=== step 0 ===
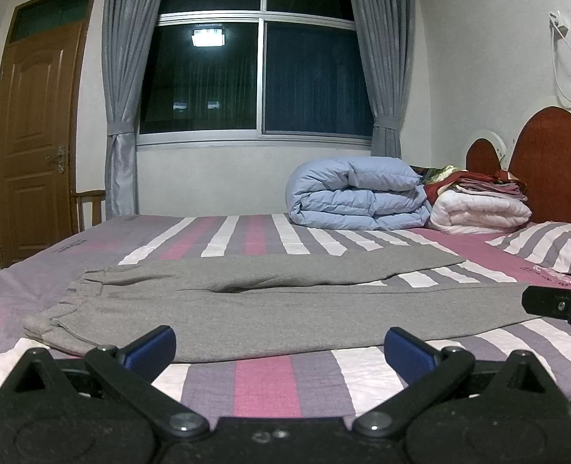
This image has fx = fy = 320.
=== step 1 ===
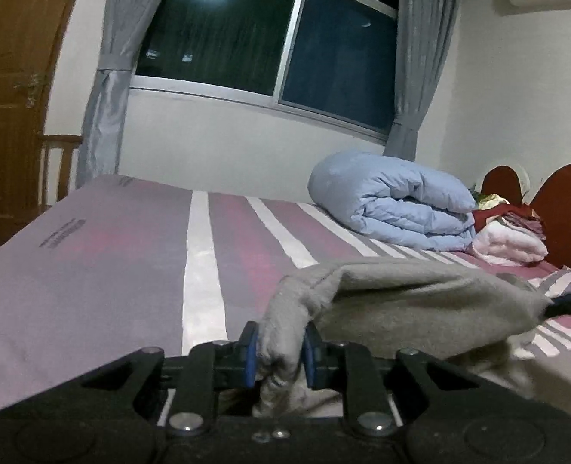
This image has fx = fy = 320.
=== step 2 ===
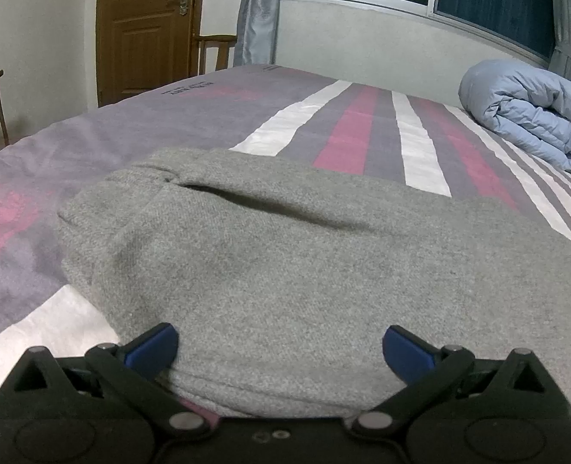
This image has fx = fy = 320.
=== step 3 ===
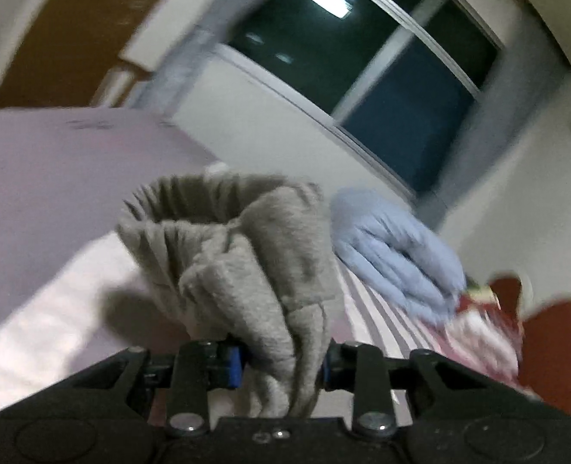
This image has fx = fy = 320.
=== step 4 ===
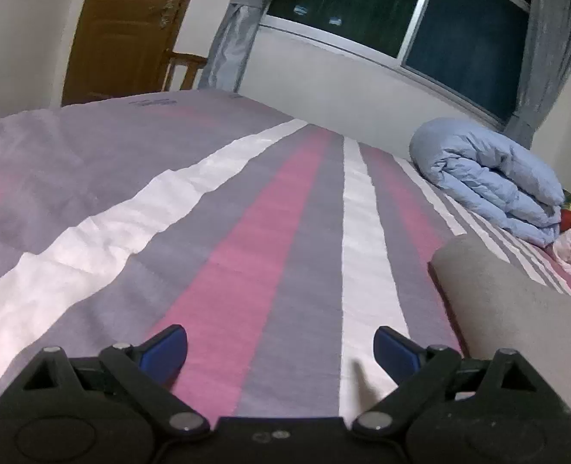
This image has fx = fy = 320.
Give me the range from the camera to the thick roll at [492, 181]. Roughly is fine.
814 mm

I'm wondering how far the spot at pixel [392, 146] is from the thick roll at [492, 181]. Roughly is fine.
903 mm

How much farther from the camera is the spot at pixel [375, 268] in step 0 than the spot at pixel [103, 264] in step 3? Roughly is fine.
358 mm

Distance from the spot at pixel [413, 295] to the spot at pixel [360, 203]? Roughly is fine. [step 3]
361 mm

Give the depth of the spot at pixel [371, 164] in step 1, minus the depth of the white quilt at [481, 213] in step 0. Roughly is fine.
-148 mm

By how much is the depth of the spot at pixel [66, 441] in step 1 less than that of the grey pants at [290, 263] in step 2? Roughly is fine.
129 mm

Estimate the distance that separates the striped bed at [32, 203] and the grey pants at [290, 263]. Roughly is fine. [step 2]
234 mm

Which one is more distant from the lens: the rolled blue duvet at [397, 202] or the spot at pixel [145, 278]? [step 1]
the rolled blue duvet at [397, 202]

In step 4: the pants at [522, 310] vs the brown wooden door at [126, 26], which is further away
the brown wooden door

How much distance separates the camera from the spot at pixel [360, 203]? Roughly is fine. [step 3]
1057 mm

